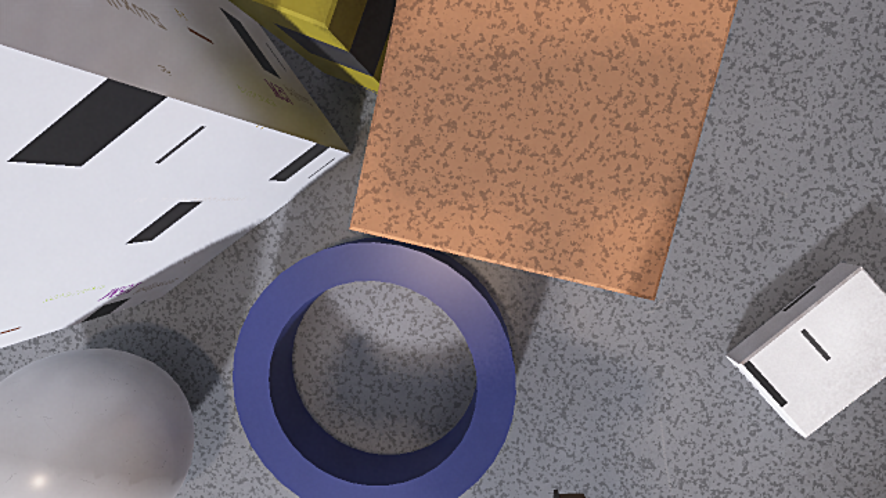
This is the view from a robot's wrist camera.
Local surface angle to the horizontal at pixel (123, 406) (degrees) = 70
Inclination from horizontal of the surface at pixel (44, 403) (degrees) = 50
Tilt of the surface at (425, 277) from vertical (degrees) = 90
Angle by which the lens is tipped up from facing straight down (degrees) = 7
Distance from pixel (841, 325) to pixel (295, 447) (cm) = 20.0
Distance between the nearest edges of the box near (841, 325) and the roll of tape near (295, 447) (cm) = 8.1
